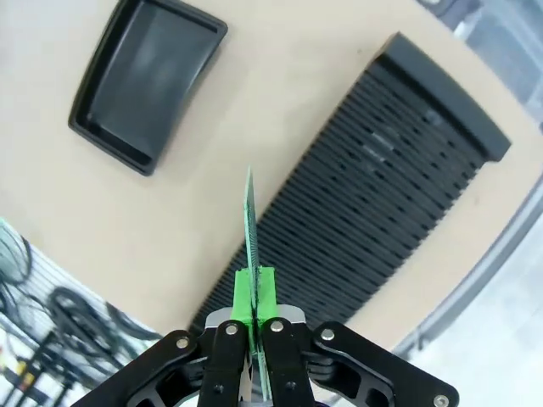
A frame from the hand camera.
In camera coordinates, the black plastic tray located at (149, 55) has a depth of 31 centimeters.
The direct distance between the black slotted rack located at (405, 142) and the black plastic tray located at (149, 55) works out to 30 centimeters.
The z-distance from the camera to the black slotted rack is 30 centimeters.
